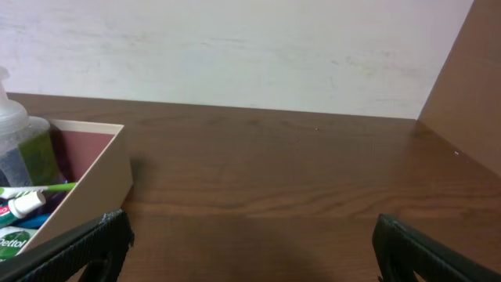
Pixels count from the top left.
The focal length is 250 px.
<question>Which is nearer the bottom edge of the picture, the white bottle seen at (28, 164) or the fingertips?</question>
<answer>the fingertips</answer>
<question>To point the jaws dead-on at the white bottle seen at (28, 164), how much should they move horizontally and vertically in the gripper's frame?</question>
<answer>8.8in left, then 2.3in down</answer>
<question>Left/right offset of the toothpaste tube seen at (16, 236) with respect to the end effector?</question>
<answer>8.5in left</answer>
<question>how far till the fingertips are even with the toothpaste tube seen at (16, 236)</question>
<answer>4.0in</answer>
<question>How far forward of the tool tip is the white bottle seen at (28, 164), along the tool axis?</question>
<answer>5.9in</answer>
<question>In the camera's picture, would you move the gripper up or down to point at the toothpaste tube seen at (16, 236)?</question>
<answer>down</answer>
